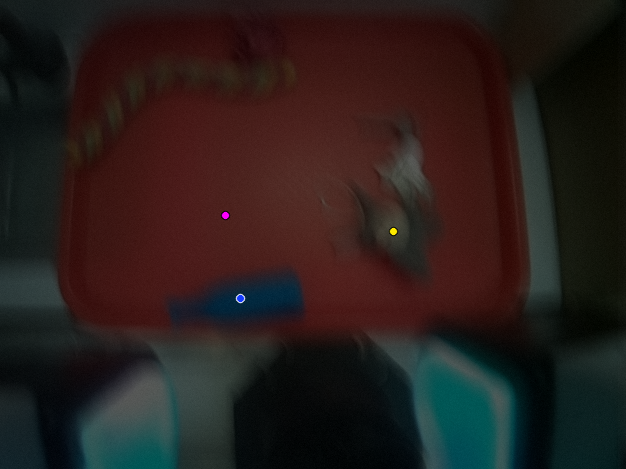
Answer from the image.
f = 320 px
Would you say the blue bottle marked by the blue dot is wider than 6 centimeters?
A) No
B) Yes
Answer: A)
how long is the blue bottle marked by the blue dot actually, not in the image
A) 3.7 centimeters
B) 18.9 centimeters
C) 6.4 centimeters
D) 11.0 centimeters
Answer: D)
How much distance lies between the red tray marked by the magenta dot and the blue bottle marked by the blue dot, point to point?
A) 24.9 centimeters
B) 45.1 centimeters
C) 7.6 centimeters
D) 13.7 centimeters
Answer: C)
